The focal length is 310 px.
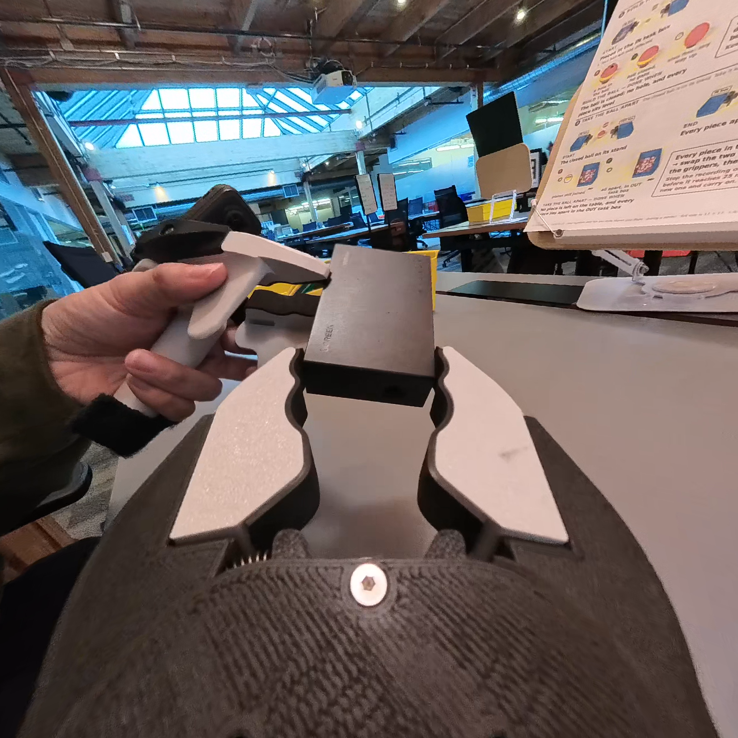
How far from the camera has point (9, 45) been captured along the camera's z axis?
10.432 feet

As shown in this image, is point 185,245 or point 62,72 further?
point 62,72

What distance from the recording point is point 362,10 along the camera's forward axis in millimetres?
4171

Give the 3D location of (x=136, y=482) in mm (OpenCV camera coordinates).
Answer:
(-211, 103, 281)

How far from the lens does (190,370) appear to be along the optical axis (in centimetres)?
18.5

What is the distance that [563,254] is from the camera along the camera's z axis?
6.837 feet

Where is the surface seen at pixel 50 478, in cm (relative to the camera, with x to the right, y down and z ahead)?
(-22.8, 7.8, 22.2)

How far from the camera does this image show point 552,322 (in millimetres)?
422

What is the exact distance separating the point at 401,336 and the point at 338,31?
6437 mm

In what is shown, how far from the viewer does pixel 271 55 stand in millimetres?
4357

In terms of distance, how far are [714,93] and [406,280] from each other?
1.400 ft

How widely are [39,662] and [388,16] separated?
6715mm

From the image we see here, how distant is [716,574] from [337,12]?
603.1cm

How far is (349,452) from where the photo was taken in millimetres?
263

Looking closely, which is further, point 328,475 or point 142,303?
point 328,475

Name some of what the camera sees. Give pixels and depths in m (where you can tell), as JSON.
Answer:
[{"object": "black ethernet switch", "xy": [375, 319], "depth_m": 0.135}, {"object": "grey table", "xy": [579, 399], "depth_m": 0.266}, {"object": "white stand", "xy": [659, 295], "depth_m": 0.411}, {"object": "yellow bin", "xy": [435, 278]}, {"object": "slanted instruction board", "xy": [639, 120], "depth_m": 0.361}]

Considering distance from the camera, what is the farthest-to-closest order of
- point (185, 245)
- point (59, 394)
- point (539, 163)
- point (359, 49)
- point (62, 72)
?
point (359, 49) → point (62, 72) → point (539, 163) → point (59, 394) → point (185, 245)

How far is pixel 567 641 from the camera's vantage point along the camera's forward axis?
0.145 feet
